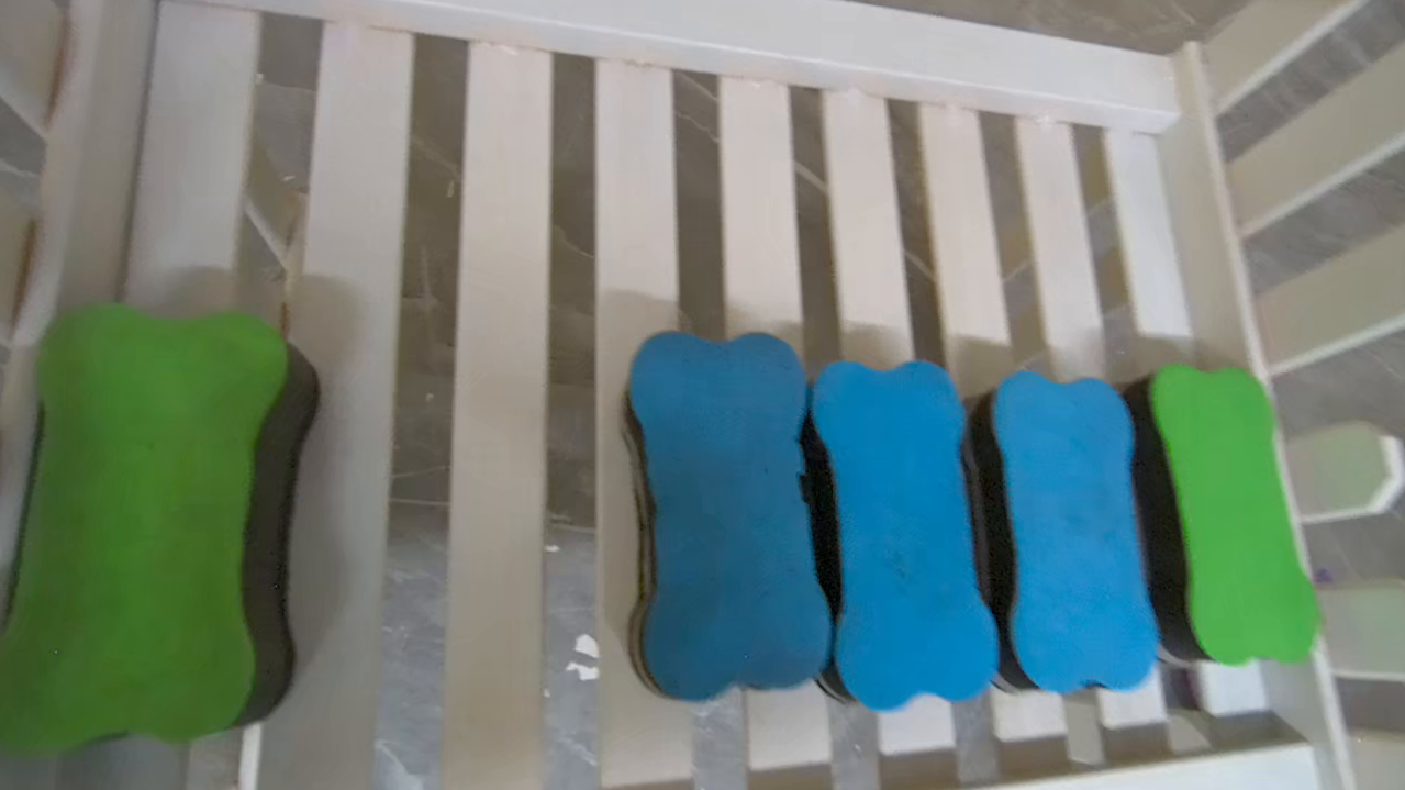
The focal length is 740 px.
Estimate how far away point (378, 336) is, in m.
0.16
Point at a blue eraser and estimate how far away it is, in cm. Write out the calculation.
Pixel: (733, 622)
Opposite edges: (726, 344), (733, 684)
Span in pixels = sqrt((733 - 726)**2 + (684 - 344)**2) = 340 px
Real span ~ 6.7 cm
Distance = focal length * real span / span in pixels = 740 * 6.7 / 340 = 14.6 cm
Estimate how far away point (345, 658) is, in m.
0.14
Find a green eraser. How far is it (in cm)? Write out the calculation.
Pixel: (147, 631)
Opposite edges: (130, 733), (169, 320)
Span in pixels = sqrt((169 - 130)**2 + (733 - 320)**2) = 415 px
Real span ~ 6.6 cm
Distance = focal length * real span / span in pixels = 740 * 6.6 / 415 = 11.8 cm
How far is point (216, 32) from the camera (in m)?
0.17
